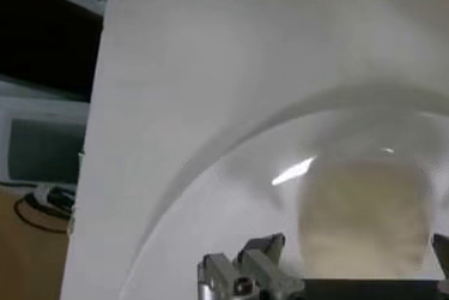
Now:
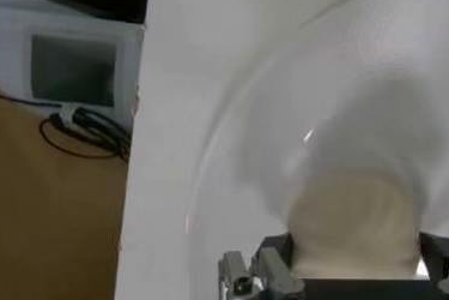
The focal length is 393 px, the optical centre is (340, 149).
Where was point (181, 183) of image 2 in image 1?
[114, 298]
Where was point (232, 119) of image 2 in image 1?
[157, 241]
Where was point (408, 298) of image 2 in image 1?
on the gripper
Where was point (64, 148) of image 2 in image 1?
[40, 225]
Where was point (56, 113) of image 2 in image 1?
[31, 193]
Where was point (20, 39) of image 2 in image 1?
[1, 123]
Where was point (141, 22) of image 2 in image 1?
hidden
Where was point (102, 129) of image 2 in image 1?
hidden
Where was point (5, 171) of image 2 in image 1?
out of view
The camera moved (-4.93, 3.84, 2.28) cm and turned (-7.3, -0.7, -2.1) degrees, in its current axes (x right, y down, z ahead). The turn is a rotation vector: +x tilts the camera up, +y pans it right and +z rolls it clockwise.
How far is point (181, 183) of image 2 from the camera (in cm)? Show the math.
Same point in image 1: (114, 298)
Lens distortion: small
With the camera's turn undone = (114, 298) rotated by (7.3, 0.7, 2.1) degrees = (124, 235)
Parallax in x = 124 - 181 = -57 px
Pixels from centre = 124 - 340 = -216 px
Depth = (focal length * move right - pixels from centre * move ahead) / parallax = (393 * (-4.93) - (-216) * 2.28) / (-57) = (-1937.49 - (-492.48)) / (-57) = -1445.01 / (-57) = 25.4 cm
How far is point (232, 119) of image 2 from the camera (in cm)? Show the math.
Same point in image 1: (157, 241)
Lens distortion: small
With the camera's turn undone = (157, 241) rotated by (7.3, 0.7, 2.1) degrees = (164, 183)
Parallax in x = 164 - 232 = -68 px
Pixels from centre = 164 - 340 = -176 px
Depth = (focal length * move right - pixels from centre * move ahead) / parallax = (393 * (-4.93) - (-176) * 2.28) / (-68) = (-1937.49 - (-401.28)) / (-68) = -1536.21 / (-68) = 22.6 cm
